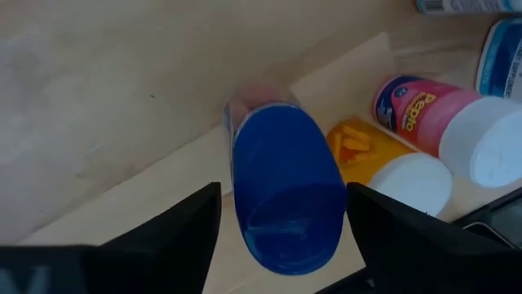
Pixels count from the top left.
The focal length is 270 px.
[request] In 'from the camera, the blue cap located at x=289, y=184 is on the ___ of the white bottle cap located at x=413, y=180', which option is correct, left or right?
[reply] left
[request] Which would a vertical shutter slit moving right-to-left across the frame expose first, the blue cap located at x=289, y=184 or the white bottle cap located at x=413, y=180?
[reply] the white bottle cap
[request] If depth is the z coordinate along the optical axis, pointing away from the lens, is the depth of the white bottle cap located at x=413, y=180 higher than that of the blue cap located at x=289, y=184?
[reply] yes
